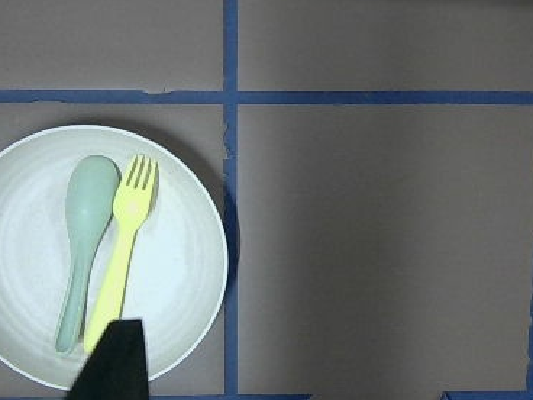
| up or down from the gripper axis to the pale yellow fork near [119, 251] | down |
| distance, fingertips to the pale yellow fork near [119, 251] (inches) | 14.2 |
